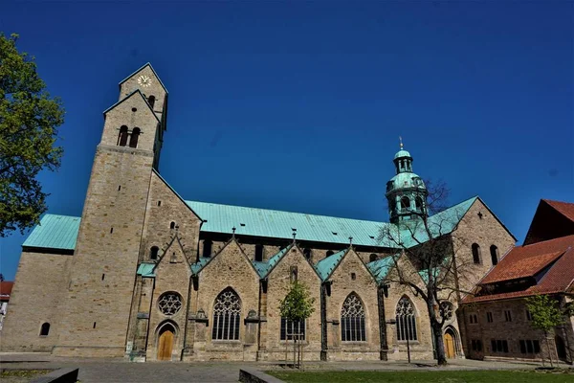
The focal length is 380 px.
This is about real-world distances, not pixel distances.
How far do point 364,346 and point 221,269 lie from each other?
13.3 metres

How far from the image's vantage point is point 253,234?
3716 centimetres

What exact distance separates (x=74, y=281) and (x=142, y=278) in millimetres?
4944

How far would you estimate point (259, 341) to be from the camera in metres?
28.5

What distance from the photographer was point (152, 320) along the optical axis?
89.1ft

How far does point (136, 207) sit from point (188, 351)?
12225mm

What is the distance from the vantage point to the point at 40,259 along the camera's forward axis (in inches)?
1233

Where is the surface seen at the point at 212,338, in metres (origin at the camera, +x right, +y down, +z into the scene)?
(-5.53, 10.96, 28.11)

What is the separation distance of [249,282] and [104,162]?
15931mm

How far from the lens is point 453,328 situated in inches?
1378

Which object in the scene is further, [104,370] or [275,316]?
[275,316]

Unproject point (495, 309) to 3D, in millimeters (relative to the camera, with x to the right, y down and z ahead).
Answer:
(17778, 10095, 32188)

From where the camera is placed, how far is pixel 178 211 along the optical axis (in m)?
32.4

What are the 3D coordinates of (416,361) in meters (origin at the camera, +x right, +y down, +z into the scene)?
(10.54, 13.80, 30.62)

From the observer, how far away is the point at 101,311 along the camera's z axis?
1072 inches

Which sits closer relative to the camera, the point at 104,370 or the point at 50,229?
the point at 104,370

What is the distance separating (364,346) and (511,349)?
11.6m

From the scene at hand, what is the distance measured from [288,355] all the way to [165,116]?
26772 millimetres

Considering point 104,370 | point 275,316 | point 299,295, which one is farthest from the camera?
point 275,316

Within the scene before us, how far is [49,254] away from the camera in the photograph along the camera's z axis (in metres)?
31.7

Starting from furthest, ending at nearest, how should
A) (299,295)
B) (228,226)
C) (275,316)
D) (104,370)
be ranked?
(228,226), (275,316), (299,295), (104,370)

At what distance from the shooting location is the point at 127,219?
30.4 metres
